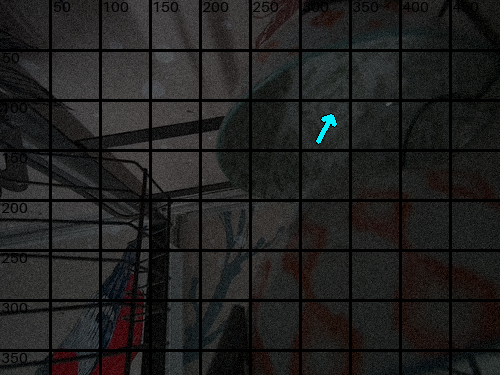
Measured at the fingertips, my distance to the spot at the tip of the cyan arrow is 11.6 centimeters.
